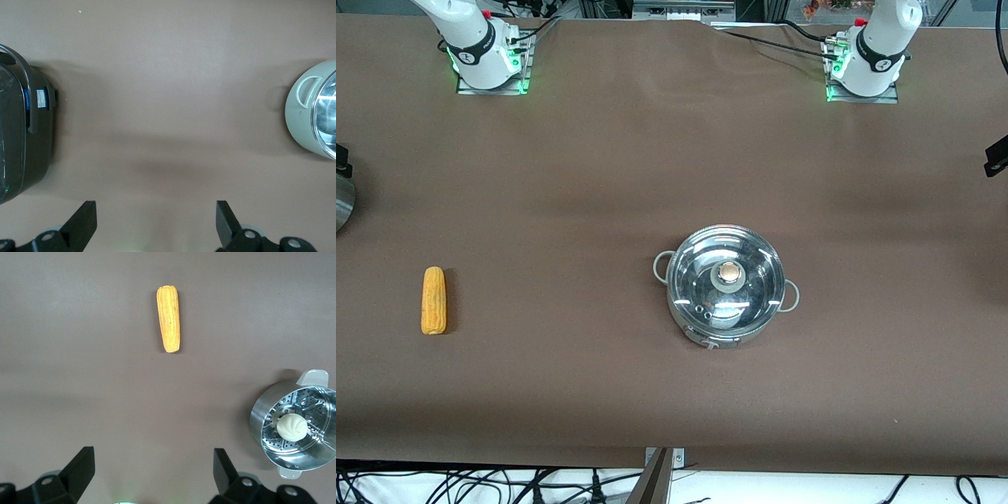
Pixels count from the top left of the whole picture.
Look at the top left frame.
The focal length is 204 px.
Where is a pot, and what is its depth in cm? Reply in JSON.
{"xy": [297, 115], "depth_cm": 48.3}
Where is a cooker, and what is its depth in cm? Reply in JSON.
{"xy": [26, 136], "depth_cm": 46.3}
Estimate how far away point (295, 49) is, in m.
0.53
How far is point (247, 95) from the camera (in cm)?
55.9
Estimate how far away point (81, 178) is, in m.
0.63
